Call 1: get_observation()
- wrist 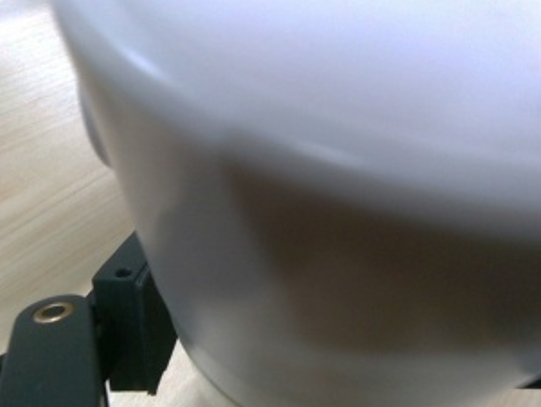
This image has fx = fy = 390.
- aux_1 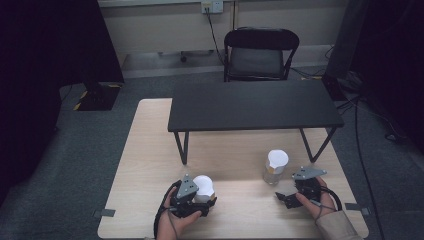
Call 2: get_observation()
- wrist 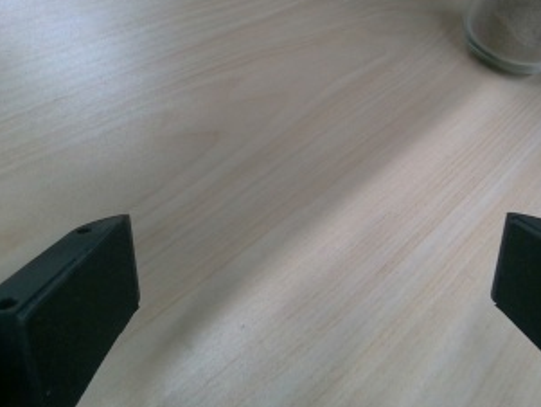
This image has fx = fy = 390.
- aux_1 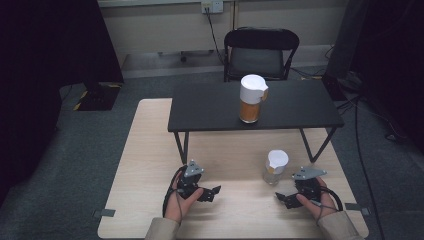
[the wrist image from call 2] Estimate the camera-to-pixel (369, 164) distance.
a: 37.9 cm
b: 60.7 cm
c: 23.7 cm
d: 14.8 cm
d
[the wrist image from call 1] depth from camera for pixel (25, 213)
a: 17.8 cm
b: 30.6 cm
a
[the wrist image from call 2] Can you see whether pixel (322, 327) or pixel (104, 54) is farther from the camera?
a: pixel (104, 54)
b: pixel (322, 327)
a
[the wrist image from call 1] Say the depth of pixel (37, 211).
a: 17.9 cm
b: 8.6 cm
a
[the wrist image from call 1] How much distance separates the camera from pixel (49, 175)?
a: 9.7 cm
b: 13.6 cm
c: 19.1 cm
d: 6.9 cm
c
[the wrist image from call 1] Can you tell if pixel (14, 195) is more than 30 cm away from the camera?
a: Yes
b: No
b
